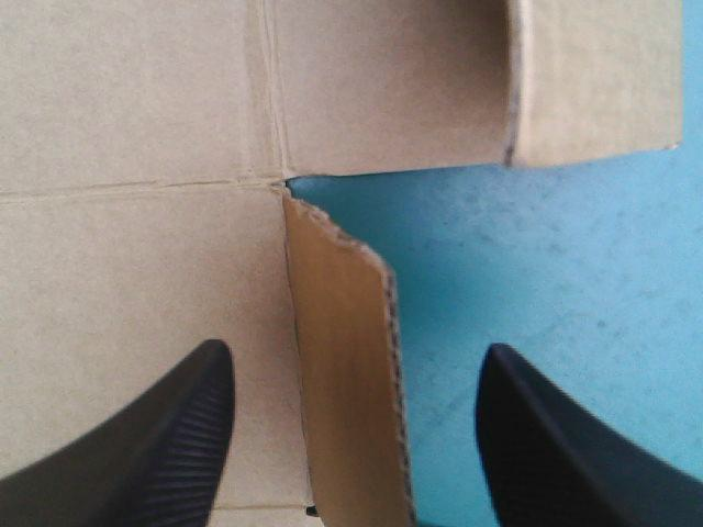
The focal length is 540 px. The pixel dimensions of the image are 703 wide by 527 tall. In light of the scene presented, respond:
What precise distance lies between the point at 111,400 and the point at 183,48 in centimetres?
10.8

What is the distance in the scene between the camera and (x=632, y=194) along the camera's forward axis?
0.15 m

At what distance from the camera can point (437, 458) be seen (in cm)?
17.0

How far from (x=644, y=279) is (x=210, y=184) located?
0.13m

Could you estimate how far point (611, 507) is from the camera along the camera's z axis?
0.210 feet

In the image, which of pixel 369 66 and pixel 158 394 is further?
pixel 369 66

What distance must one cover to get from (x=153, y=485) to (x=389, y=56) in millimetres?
120

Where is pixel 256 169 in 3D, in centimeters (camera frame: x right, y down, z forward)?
(-2.7, -2.0, 15.8)

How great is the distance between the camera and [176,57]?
0.15 m

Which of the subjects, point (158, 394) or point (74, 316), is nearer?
point (158, 394)

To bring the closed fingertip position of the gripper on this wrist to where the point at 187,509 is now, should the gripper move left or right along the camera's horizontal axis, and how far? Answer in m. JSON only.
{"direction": "left", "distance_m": 0.029}

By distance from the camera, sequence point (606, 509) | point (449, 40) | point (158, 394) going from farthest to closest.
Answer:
point (449, 40) → point (158, 394) → point (606, 509)

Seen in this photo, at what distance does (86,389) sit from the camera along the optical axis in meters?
0.17

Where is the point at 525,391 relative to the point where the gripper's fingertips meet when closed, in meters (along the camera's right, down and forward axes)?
(0.029, -0.005, -0.026)

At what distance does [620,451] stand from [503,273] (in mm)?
84

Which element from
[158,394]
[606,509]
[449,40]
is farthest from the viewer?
[449,40]

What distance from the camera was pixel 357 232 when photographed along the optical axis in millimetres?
159

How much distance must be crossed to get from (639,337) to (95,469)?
0.488 feet

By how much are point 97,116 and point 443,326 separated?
0.386ft

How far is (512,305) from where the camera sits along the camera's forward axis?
0.16m

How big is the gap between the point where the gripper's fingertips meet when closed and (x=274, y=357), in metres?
0.05

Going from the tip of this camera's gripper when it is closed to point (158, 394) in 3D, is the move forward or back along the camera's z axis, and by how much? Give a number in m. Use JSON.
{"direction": "back", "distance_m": 0.030}

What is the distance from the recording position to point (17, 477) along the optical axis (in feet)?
0.23

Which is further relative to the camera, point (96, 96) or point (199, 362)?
point (96, 96)

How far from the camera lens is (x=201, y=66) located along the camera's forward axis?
153 mm

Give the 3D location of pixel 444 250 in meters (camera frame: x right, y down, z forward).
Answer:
(0.028, 0.004, 0.159)

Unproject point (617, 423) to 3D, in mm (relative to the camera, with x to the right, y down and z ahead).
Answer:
(81, 56, 166)
